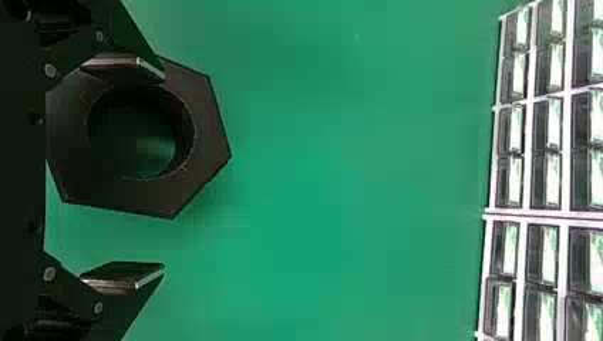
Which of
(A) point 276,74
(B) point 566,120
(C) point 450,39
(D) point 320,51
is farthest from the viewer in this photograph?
(C) point 450,39

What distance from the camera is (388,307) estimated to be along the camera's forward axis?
351 mm

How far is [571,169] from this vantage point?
1.223ft

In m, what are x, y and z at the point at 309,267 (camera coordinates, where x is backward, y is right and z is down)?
(-0.310, 0.006, 0.096)

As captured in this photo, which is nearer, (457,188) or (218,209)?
(218,209)

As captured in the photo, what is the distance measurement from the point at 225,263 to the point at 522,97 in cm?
46.1

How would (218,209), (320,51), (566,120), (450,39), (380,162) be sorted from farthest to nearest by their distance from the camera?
(450,39)
(566,120)
(380,162)
(320,51)
(218,209)

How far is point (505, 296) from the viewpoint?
0.392 m

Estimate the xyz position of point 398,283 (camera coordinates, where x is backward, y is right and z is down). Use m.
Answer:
(-0.361, 0.113, 0.130)

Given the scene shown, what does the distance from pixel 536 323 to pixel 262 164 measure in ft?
1.224

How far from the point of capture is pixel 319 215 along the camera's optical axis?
321mm

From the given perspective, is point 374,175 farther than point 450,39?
No

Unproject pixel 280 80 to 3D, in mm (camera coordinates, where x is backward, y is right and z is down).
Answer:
(-314, -23, -95)

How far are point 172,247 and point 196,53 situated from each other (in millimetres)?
174

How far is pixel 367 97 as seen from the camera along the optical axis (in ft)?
1.190

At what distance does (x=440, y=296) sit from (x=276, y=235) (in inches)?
9.50

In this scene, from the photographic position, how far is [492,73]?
48.2 cm

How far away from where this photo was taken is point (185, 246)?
0.262 m

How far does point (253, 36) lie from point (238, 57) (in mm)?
29

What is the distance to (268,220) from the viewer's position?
0.971ft

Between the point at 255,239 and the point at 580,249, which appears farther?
the point at 580,249

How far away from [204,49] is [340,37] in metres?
0.156

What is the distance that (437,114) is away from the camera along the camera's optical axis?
41.6 cm
